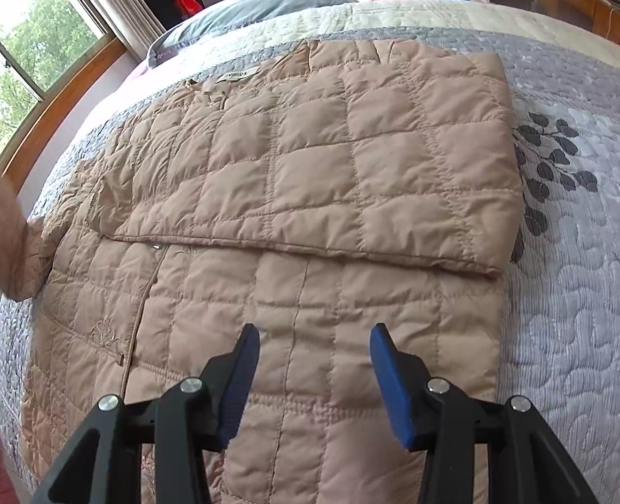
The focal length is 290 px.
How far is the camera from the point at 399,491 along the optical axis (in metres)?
0.093

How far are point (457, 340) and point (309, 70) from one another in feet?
0.898

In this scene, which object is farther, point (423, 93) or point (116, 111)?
point (116, 111)

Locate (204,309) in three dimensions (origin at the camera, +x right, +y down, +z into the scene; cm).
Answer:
(-6.4, 3.5, 16.5)

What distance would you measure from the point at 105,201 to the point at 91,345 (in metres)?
0.147

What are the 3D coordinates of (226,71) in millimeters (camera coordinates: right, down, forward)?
(-120, -259, 343)

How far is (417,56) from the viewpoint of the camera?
0.211 meters

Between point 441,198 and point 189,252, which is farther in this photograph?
point 189,252

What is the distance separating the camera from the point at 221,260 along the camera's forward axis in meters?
0.179

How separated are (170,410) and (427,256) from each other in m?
0.126

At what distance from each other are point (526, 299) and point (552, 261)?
33mm

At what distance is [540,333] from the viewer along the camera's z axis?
0.117 metres

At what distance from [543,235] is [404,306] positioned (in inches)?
4.28

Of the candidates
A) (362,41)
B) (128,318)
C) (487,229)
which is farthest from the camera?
(362,41)

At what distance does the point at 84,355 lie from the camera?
18.4cm

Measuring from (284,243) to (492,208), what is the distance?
0.117 meters

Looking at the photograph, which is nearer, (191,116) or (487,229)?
(487,229)

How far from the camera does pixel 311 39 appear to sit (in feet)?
1.052

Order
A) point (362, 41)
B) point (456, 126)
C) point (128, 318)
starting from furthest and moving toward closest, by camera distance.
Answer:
1. point (362, 41)
2. point (128, 318)
3. point (456, 126)

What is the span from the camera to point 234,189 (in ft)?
0.614

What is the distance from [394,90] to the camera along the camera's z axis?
176 mm

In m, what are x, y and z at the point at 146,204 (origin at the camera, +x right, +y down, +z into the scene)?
(-0.150, -0.045, 0.231)

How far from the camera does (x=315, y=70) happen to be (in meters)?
0.249
